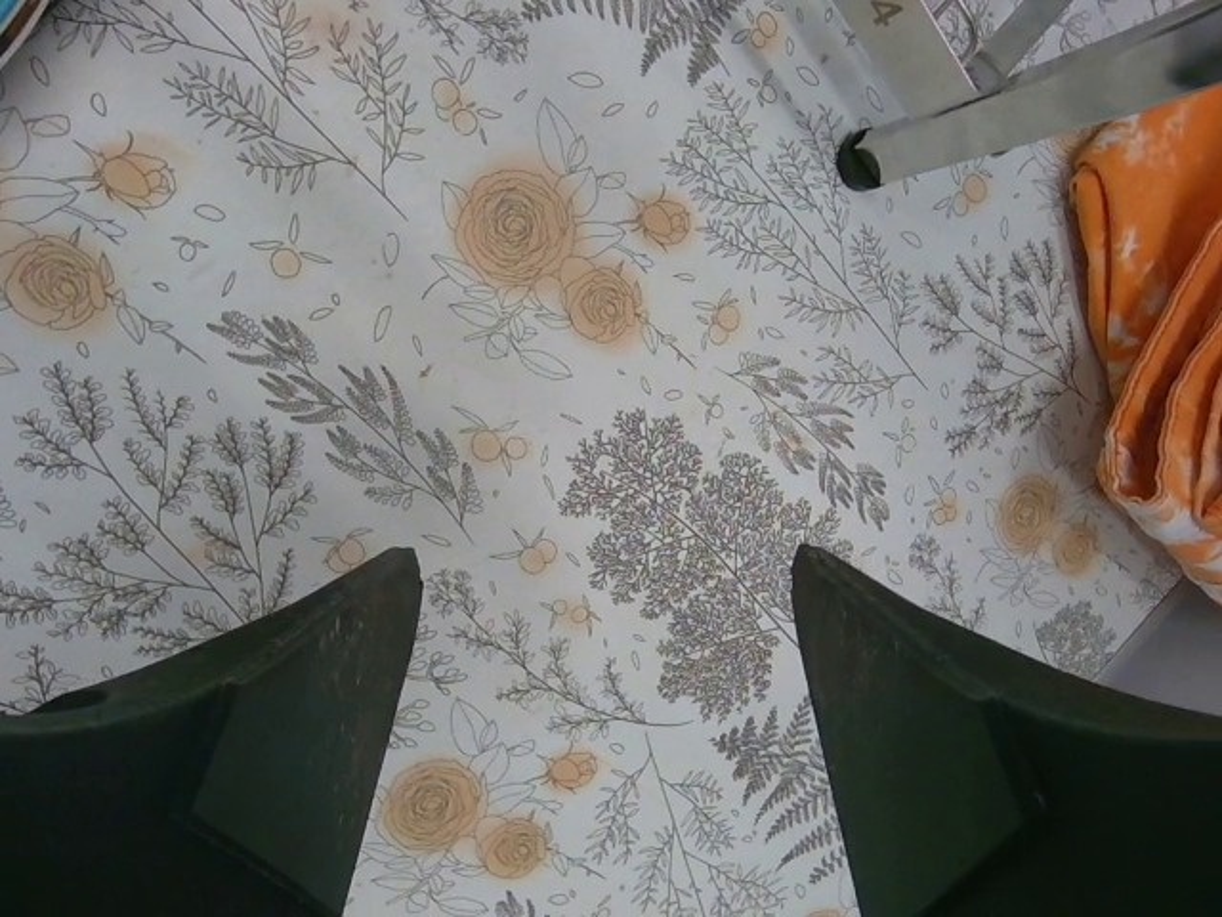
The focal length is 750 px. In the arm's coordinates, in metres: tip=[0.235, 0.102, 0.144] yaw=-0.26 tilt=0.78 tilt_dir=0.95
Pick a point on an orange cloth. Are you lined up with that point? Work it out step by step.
Orange cloth: at (1148, 180)
Where the gripper would land if it went straight down: (488, 466)
Gap right in the picture ≈ 0.290 m
Gap up in the picture ≈ 0.117 m
Picture right, in the arm's axes = (cos(yaw), sin(yaw)) = (cos(-0.26), sin(-0.26)) = (0.966, -0.257)
Picture up, in the arm's axes = (-sin(yaw), cos(yaw)) = (0.257, 0.966)
Move = gap right * picture right + gap up * picture up = 0.290 * (0.966, -0.257) + 0.117 * (0.257, 0.966) = (0.310, 0.038) m
New position = tip + move = (0.235, 0.102) + (0.310, 0.038) = (0.545, 0.140) m
Length of the move = sqrt(0.310^2 + 0.038^2) = 0.312 m
Lined up (within 0.02 m)? 0.312 >= 0.02, so no
